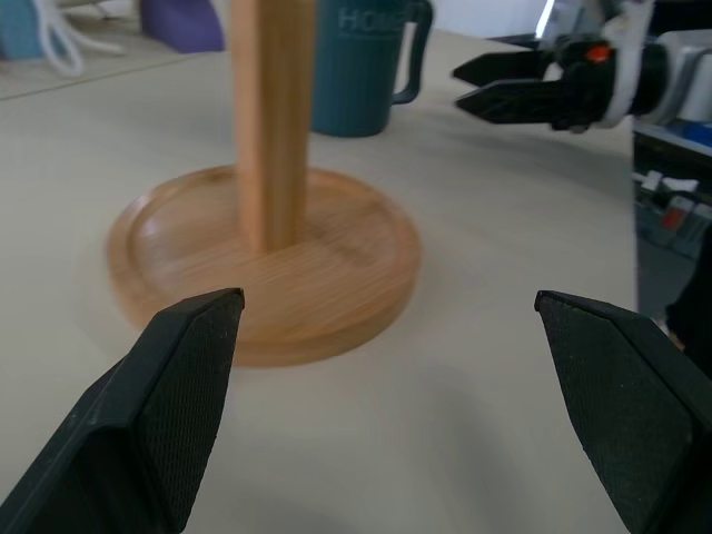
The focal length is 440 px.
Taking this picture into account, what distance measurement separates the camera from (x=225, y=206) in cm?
20.2

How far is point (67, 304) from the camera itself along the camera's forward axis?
6.23 inches

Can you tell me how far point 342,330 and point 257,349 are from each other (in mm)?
29

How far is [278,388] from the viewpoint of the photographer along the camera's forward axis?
0.463ft

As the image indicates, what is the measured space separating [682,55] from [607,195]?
3.75 inches

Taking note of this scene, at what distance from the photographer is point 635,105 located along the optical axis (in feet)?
0.96

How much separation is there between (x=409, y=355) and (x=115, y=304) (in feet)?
0.36

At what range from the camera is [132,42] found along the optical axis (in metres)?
0.42

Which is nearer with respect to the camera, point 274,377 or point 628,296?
point 274,377

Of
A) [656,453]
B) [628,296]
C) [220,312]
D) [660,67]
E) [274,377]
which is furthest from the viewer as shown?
[660,67]

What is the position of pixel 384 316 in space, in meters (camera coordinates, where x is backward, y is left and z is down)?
(-0.162, -0.010, 0.018)

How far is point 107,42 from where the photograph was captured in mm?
410

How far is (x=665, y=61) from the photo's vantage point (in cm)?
27.8

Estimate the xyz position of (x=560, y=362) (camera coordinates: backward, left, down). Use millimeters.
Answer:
(-92, -43, 20)

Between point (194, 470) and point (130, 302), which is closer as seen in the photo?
point (194, 470)

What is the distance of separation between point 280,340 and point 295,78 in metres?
0.09

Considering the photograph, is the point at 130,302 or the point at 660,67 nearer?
the point at 130,302

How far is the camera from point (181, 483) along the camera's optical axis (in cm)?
6.8

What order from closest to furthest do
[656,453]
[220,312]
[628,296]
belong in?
[656,453] < [220,312] < [628,296]

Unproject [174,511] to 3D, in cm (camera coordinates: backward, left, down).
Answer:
(-6.5, 2.7, 3.7)

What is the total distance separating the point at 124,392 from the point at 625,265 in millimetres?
239

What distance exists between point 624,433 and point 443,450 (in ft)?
0.22

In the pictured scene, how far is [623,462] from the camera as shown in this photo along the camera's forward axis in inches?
2.77
